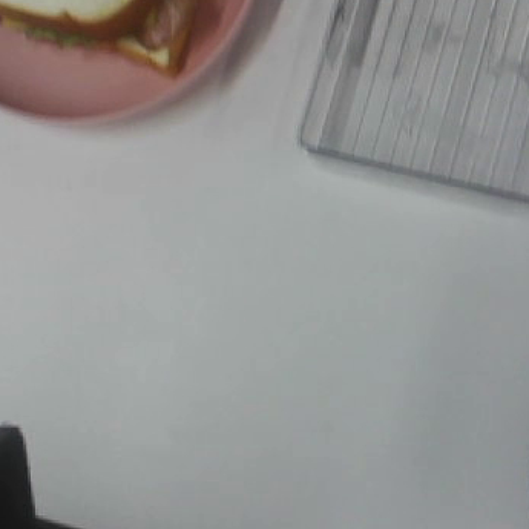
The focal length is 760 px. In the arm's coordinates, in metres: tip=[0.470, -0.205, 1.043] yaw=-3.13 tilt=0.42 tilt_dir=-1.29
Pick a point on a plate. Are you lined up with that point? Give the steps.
Plate: pixel (42, 78)
Where the gripper would land: (320, 348)
Gap right in the image ≈ -0.163 m
Gap up in the image ≈ 0.155 m
Image right, in the arm's axes = (cos(yaw), sin(yaw)) = (cos(-3.13), sin(-3.13)) = (-1.000, -0.012)
Image up, in the arm's axes = (-sin(yaw), cos(yaw)) = (0.012, -1.000)
Move = gap right * image right + gap up * image up = -0.163 * (-1.000, -0.012) + 0.155 * (0.012, -1.000) = (0.165, -0.153) m
New position = tip + move = (0.470, -0.205) + (0.165, -0.153) = (0.635, -0.358) m
Length of the move = sqrt(0.165^2 + (-0.153)^2) = 0.225 m
Lined up (within 0.02 m)? 0.225 >= 0.02, so no
